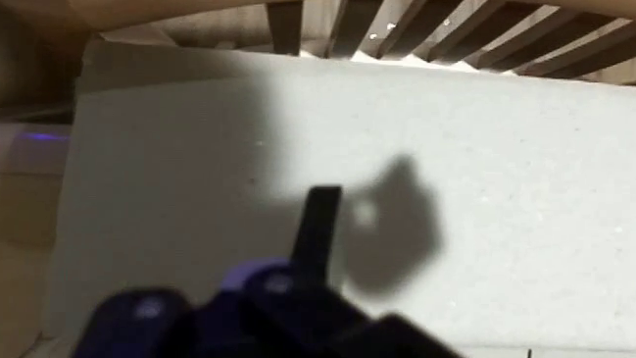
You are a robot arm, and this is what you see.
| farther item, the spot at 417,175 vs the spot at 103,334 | the spot at 417,175 |
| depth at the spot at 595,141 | 36.6 centimeters |
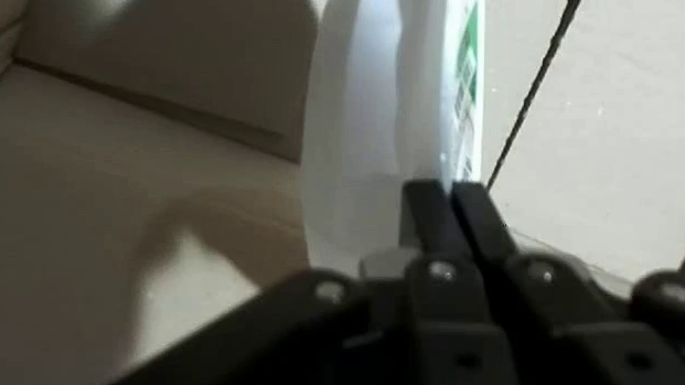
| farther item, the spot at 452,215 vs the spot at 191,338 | the spot at 452,215 |
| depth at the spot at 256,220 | 26.9 centimeters |
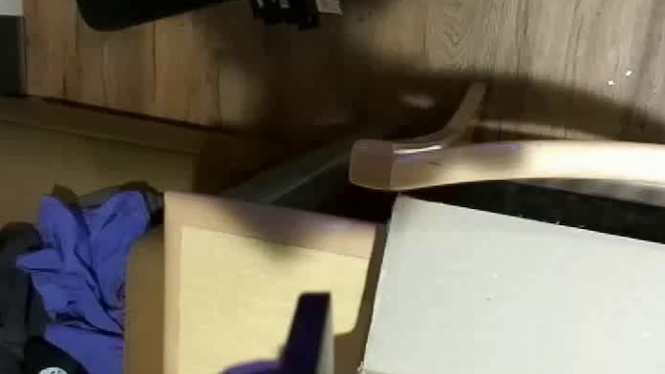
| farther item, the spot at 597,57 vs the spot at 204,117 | the spot at 204,117 |
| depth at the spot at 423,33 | 132.1 centimeters |
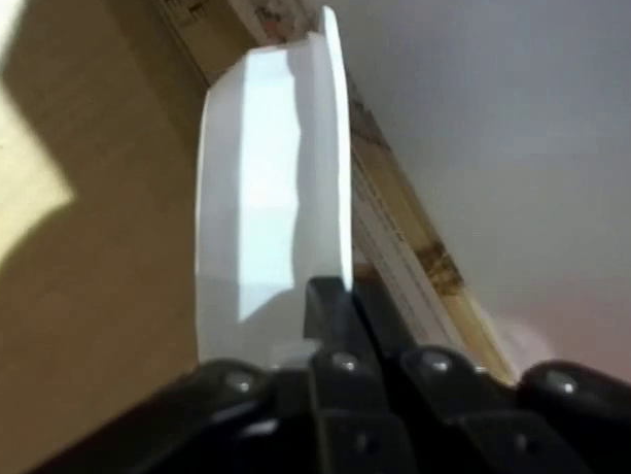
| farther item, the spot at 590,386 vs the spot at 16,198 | the spot at 16,198 |
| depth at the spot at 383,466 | 9.5 centimeters |
